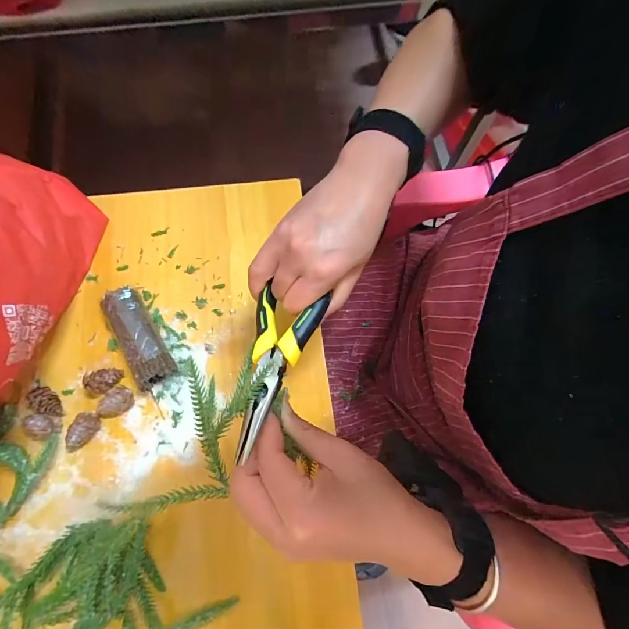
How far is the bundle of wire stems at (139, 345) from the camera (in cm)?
35.3
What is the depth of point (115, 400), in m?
0.326
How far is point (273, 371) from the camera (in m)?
0.220
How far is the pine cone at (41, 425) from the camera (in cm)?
32.5
